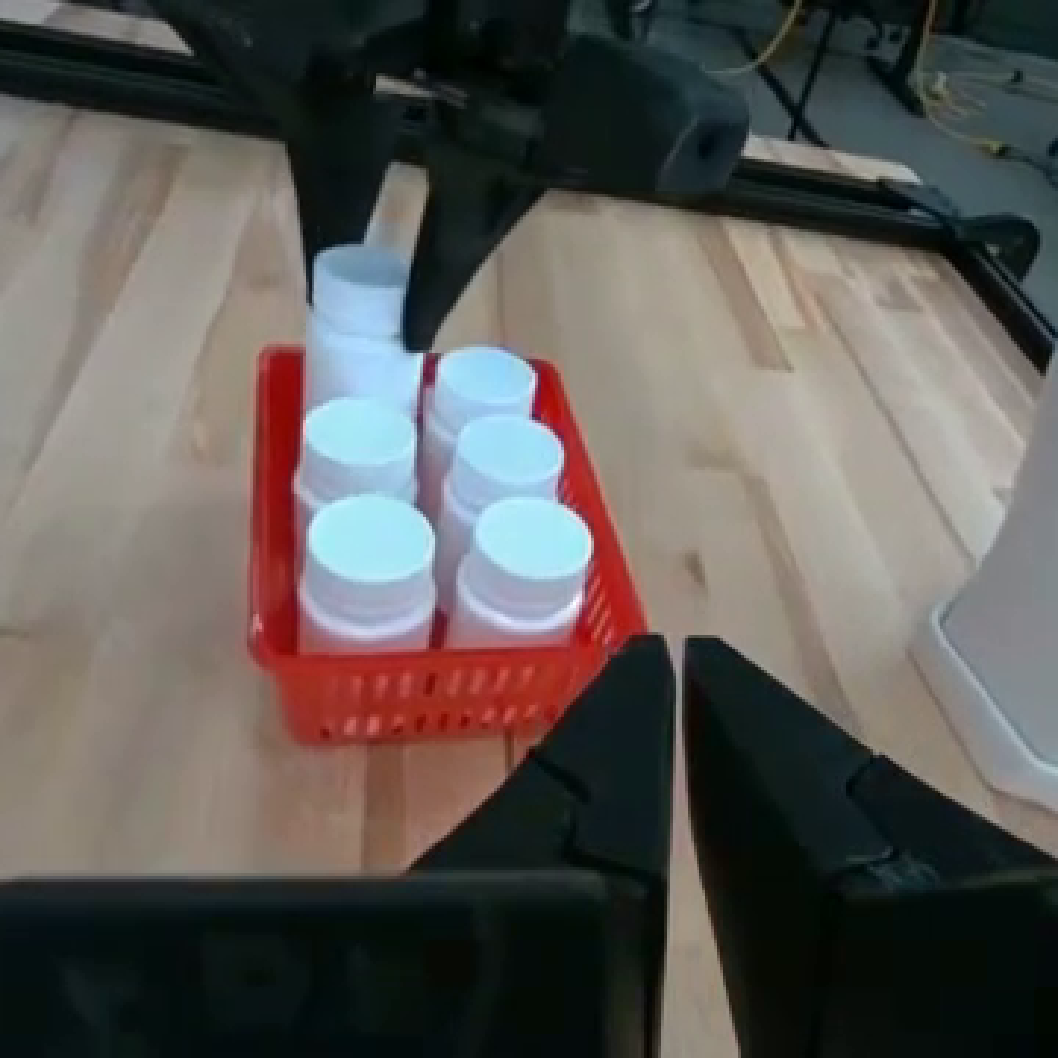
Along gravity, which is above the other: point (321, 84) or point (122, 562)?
Point (321, 84) is higher.
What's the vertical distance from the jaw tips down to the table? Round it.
I'd estimate 0.18 m.
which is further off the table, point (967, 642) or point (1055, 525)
It's point (1055, 525).
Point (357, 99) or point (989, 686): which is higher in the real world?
Point (357, 99) is higher.
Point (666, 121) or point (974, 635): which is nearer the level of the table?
It's point (974, 635).
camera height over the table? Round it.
It's 0.26 m up.
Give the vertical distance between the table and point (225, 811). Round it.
It's 0.00 m up.
